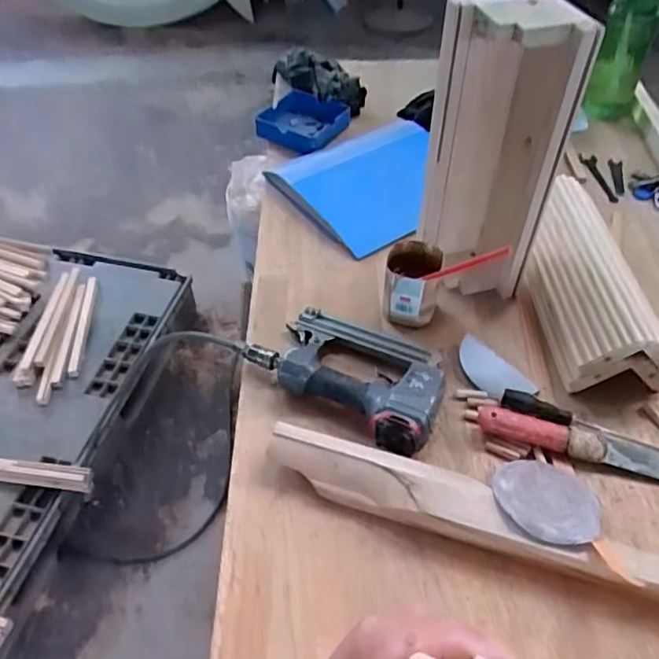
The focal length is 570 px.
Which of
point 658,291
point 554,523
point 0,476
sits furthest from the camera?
point 0,476

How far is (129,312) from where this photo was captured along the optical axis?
160.8 cm

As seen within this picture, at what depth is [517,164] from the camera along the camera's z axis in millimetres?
736

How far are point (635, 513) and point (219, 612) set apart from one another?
0.448 m

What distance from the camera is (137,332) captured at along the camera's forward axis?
1.594 meters

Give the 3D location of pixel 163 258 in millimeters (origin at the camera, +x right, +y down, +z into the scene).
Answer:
(-581, -248, 1991)

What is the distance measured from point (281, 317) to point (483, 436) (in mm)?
325

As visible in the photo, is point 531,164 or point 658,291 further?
point 658,291

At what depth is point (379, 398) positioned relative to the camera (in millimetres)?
666

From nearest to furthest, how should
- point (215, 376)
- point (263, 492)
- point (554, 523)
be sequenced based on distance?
point (554, 523), point (263, 492), point (215, 376)

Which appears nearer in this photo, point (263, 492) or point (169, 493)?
point (263, 492)

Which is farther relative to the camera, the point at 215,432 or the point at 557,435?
the point at 215,432

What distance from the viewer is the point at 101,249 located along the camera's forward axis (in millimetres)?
1977

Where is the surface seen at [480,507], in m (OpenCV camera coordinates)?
(0.154, 0.181, 0.580)

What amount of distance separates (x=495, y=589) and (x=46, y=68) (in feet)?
8.163

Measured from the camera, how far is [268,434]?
2.189 feet

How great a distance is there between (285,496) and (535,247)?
18.09 inches

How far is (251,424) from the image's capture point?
2.263 ft

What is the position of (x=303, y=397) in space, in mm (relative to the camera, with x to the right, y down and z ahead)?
(-31, 84, 703)

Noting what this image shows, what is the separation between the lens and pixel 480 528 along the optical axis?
0.569 meters

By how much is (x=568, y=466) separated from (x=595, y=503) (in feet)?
0.167

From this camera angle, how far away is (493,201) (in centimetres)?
80.7

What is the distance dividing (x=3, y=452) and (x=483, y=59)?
51.86 inches
